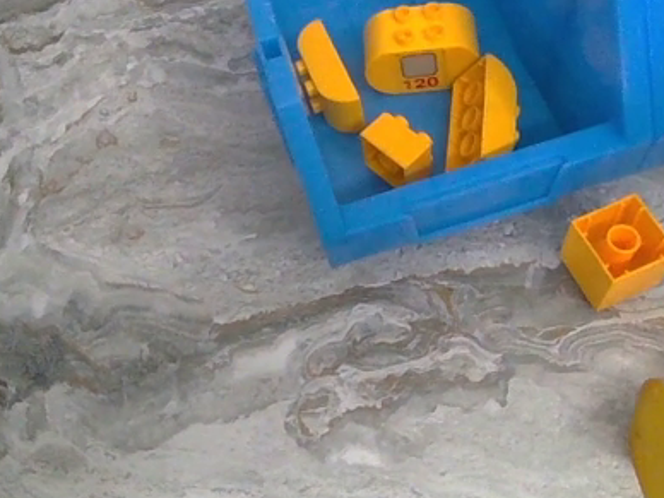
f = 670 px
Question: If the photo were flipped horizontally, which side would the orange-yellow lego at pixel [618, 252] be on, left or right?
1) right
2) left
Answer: 2

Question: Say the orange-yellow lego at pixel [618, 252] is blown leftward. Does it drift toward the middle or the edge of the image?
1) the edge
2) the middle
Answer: 2

